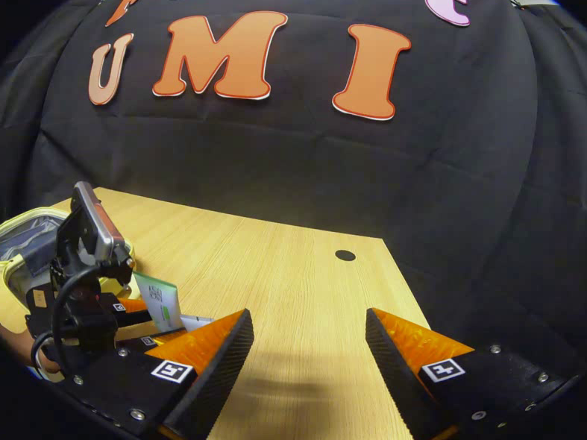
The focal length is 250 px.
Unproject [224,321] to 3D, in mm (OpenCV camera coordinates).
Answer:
(-43, 72, 133)

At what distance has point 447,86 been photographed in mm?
424

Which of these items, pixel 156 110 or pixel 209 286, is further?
pixel 156 110

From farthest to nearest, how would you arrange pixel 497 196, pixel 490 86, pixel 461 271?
pixel 461 271 > pixel 497 196 > pixel 490 86

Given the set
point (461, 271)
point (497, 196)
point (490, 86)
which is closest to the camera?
point (490, 86)

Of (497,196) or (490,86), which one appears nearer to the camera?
(490,86)

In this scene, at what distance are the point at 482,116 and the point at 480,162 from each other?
15.0 centimetres

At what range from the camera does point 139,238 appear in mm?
498

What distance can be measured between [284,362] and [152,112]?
2.464ft

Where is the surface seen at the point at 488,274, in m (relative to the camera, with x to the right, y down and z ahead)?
(0.593, 0.201, 0.538)

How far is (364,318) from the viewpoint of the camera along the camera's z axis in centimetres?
37.8

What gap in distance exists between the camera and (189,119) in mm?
554

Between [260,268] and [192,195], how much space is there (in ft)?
1.184

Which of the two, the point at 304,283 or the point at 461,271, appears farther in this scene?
the point at 461,271

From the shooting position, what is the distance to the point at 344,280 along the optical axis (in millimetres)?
482

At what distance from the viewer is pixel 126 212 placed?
1.966ft

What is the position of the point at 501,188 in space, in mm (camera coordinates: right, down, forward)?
(608, -96, 500)

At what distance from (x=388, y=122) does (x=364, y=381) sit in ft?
1.952

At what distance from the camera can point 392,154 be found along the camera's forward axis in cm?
53.9

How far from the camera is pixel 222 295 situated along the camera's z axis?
390mm

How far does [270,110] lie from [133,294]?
535mm

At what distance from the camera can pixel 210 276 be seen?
0.434 metres

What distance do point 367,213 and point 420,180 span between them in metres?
0.178
